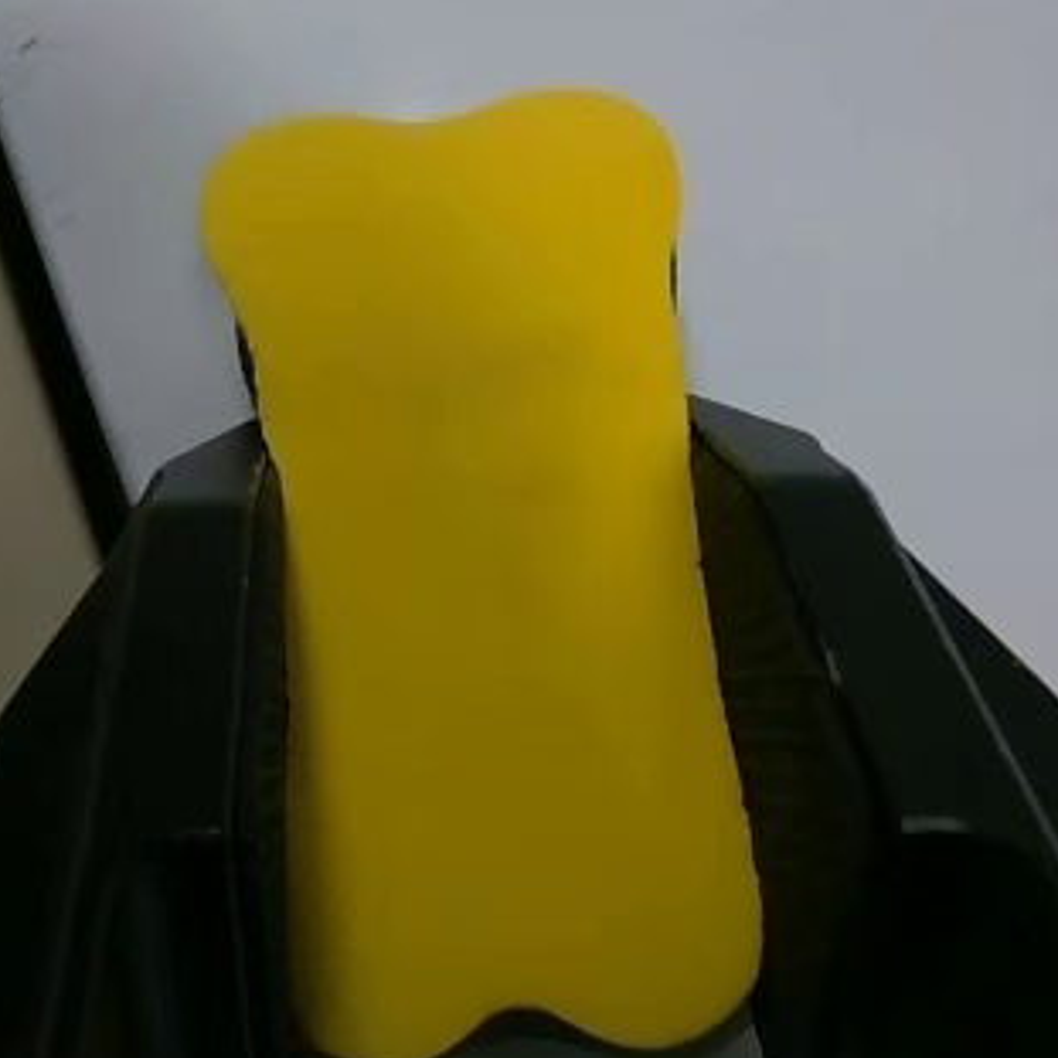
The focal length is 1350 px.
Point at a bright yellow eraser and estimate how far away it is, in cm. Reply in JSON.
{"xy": [518, 835], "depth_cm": 7.9}
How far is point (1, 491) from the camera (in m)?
0.108
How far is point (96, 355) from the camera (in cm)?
11.3
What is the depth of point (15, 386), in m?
0.113
